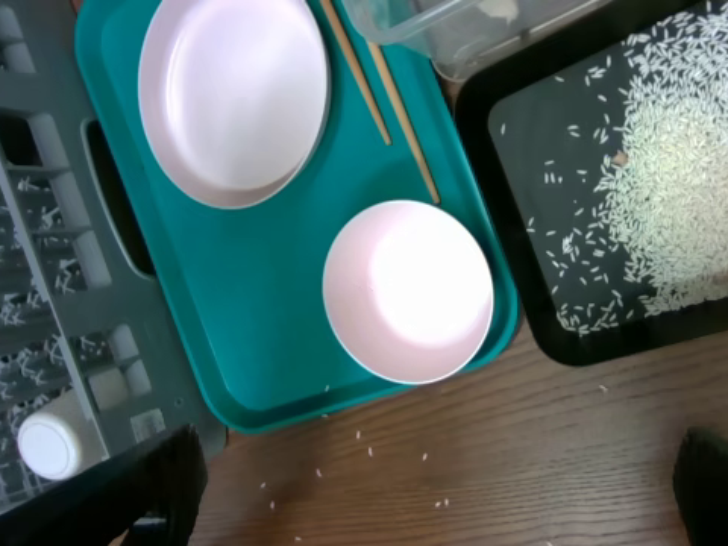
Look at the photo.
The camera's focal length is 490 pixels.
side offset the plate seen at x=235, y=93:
16.4cm left.
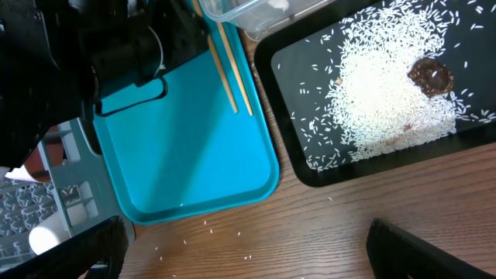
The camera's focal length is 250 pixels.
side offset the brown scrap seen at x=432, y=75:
18.9cm right.
